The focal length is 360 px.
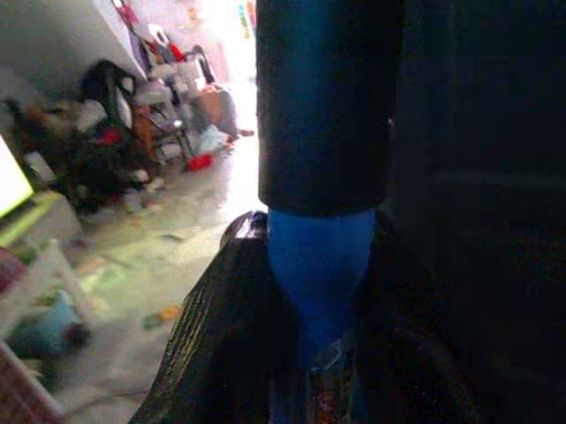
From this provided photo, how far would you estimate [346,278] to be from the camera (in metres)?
0.064

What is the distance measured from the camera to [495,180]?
590 millimetres

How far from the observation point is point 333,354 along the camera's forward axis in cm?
7.2

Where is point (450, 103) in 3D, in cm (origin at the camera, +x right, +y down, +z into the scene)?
(26.8, -16.9, 57.6)

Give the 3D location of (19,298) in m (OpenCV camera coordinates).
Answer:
(-0.808, 0.273, 1.096)

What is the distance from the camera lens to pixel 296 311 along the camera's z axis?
6.8 centimetres

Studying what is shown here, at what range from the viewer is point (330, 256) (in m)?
0.062

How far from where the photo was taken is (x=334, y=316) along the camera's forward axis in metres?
0.067

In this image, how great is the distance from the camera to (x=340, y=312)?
0.219ft

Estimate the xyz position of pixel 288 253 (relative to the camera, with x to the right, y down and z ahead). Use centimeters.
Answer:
(0.1, 0.8, 6.4)

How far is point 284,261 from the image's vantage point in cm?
6.5

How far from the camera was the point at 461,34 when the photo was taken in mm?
525
